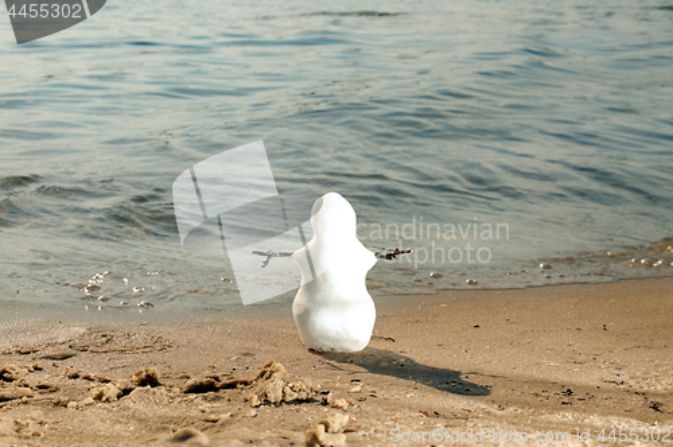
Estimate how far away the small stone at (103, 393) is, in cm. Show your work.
Endpoints: (88, 395), (121, 390)
Physical size ~ 11.1 cm
Apparent size = sqrt((121 - 88)**2 + (395 - 390)**2) = 33 px
Focal length ~ 640 px
Distance from the camera = focal length * physical size / apparent size = 640 * 11.1 / 33 = 215.3 cm
